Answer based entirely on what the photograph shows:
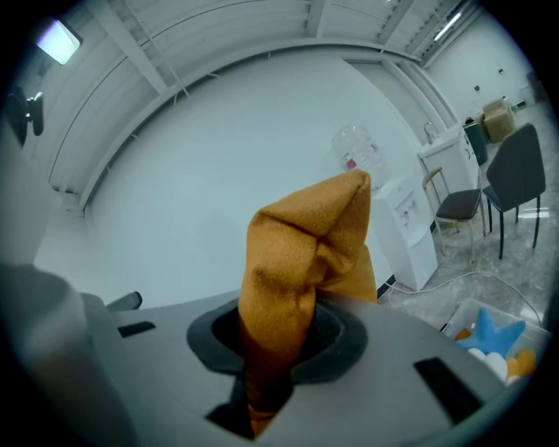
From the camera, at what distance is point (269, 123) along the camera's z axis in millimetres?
903

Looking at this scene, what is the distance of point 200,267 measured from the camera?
863 millimetres

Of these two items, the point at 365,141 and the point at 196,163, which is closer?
the point at 365,141

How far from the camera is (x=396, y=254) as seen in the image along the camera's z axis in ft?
2.505

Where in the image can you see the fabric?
[300, 261]

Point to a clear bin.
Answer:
[493,336]

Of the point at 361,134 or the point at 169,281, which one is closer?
the point at 361,134

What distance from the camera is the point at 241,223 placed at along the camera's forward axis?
34.75 inches

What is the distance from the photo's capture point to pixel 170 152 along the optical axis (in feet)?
2.885

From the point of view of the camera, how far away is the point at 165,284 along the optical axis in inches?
33.36

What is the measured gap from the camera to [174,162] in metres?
0.879

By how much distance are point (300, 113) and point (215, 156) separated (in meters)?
0.782

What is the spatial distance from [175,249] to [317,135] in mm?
1420

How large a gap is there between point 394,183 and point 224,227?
1.162 meters

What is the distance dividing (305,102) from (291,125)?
0.317m

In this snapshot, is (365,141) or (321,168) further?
(321,168)

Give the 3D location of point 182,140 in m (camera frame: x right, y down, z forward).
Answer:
(-0.829, -0.715, 0.884)

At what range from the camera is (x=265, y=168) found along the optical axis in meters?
0.897

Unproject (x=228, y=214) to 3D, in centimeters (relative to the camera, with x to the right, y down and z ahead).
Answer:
(-34.9, -5.6, 88.2)
